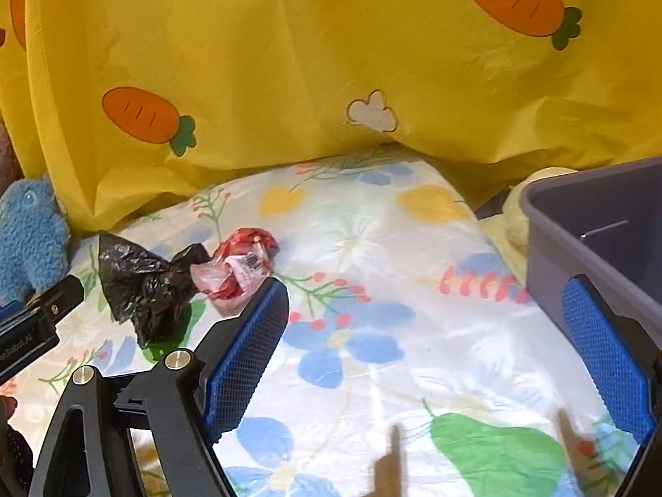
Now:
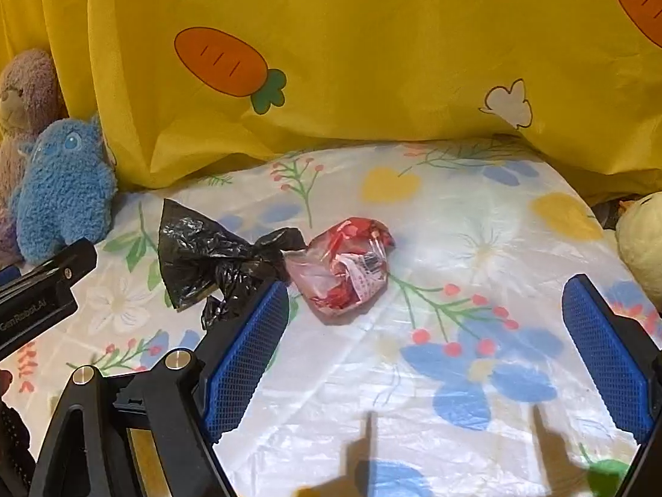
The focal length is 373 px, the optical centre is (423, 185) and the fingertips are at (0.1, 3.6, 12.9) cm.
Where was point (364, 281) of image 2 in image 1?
[246, 275]
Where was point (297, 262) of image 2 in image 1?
[199, 269]
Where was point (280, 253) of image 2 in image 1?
[190, 265]
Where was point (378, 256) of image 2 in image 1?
[258, 255]
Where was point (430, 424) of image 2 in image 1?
[294, 385]
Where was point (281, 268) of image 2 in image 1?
[189, 275]
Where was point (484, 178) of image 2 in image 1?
[359, 182]
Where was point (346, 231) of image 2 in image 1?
[233, 238]
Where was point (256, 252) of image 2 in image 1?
[171, 265]
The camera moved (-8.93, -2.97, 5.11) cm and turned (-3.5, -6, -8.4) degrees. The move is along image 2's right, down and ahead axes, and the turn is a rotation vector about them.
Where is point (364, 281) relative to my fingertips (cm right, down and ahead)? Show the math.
In image 1: (246, 275)
Lens distortion: too large to triangulate
Depth ≈ 26.2 cm
Right of the camera ≈ -4.2 cm
Down from the camera ≈ 6.9 cm
Offset = (right, down, depth) − fingertips = (-4.2, 6.9, 26.2) − (0.1, 3.6, 12.9) = (-4.3, 3.3, 13.3) cm
Between the fingers? no
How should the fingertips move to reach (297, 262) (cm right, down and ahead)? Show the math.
In image 1: (199, 269)
Lens distortion: too large to triangulate
Depth ≈ 27.3 cm
Right of the camera ≈ -9.7 cm
Down from the camera ≈ 6.0 cm
Offset = (right, down, depth) − fingertips = (-9.7, 6.0, 27.3) − (0.1, 3.6, 12.9) = (-9.8, 2.4, 14.4) cm
Between the fingers? no
